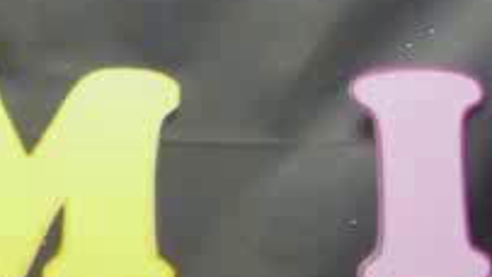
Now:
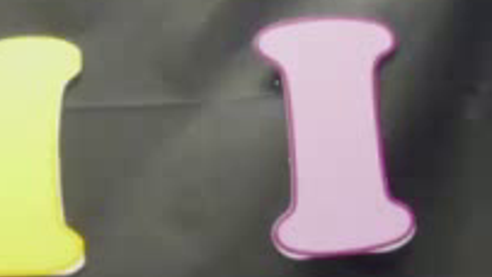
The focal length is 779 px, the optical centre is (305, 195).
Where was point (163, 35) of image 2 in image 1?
[260, 75]
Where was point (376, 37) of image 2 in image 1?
[466, 90]
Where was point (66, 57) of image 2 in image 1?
[165, 91]
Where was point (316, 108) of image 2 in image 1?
[405, 155]
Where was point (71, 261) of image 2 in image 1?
out of view
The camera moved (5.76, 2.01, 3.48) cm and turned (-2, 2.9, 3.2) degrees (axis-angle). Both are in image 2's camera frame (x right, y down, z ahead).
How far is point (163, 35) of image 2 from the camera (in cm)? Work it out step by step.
In image 1: (260, 75)
Lens distortion: too large to triangulate
Depth ≈ 90.2 cm
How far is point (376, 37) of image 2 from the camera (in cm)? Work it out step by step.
In image 1: (466, 90)
Lens distortion: too large to triangulate
Depth ≈ 93.8 cm
